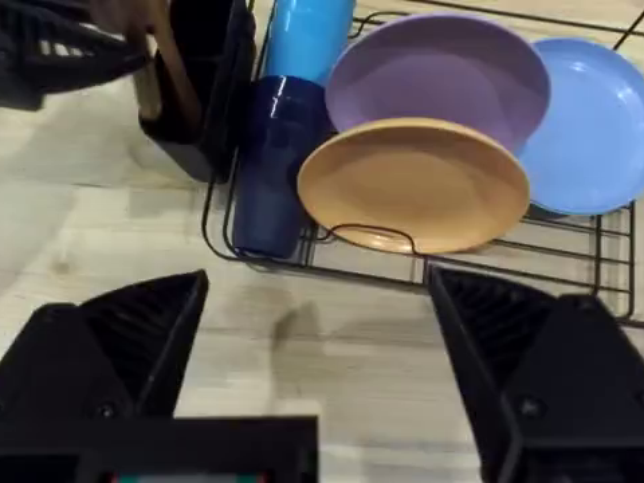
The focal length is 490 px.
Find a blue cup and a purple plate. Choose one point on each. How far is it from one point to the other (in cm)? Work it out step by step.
Blue cup: pixel (277, 148), depth ≈ 39.8 cm
Purple plate: pixel (439, 74), depth ≈ 39.5 cm
Gap in the image plane ≈ 14.4 cm
Depth gap = 39.8 - 39.5 = 0.3 cm
Distance = √(gap in the image plane² + depth gap²) = √(14.4² + 0.3²) = 14.4 cm
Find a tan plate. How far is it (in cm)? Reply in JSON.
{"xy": [420, 181], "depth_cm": 39.0}
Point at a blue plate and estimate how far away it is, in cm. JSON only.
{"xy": [608, 121], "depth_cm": 47.5}
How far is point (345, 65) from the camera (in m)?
0.38
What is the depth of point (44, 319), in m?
0.14
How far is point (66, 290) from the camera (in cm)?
46.2
